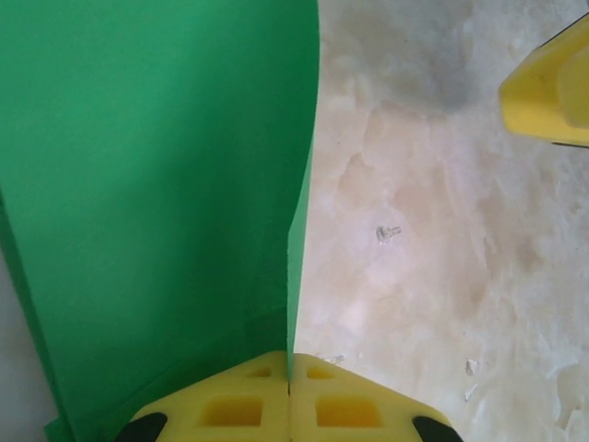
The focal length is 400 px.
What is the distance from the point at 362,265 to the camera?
0.136 meters

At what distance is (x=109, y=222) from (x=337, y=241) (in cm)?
7.1

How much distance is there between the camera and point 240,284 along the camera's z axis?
10.5 centimetres

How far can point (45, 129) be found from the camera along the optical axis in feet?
0.265

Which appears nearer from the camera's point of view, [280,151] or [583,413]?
[280,151]

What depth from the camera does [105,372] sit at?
0.081 m

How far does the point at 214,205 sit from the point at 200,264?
16mm

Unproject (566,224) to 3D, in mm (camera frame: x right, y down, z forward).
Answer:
(179, 2, 263)

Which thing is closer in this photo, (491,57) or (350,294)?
(350,294)

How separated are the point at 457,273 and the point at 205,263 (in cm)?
11.7

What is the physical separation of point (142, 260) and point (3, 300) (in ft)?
0.089

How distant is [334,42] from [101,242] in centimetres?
11.1

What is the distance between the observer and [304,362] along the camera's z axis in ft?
0.278

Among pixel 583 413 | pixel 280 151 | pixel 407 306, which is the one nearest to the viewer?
pixel 280 151

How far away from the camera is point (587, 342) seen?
0.813 feet

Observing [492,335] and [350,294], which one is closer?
[350,294]

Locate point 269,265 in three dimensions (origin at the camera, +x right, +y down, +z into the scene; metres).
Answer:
(-0.007, 0.013, 0.112)

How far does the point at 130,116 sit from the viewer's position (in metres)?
0.092

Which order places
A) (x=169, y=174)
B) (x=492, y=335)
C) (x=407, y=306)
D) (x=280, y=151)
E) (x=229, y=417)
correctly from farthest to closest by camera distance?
(x=492, y=335)
(x=407, y=306)
(x=280, y=151)
(x=169, y=174)
(x=229, y=417)

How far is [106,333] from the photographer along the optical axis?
82mm

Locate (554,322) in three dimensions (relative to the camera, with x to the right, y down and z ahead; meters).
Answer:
(0.147, 0.057, 0.224)

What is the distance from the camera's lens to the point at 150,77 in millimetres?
97

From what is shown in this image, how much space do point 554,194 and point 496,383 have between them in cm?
14.7
